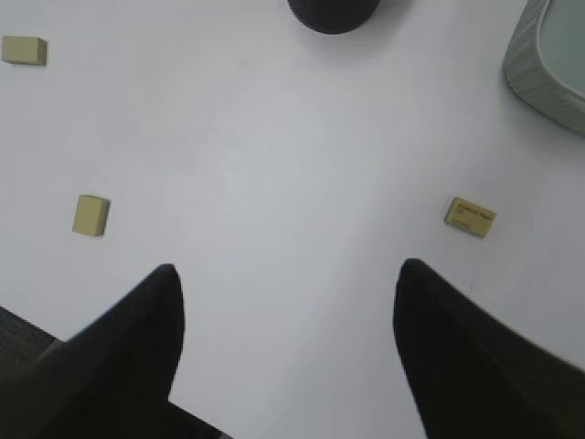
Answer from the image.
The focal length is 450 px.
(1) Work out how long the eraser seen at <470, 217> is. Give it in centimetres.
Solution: Approx. 3.5 centimetres.
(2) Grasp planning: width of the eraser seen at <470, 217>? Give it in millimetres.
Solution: Approx. 22 millimetres.
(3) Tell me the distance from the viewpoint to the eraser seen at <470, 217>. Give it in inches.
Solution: Approx. 13.7 inches.
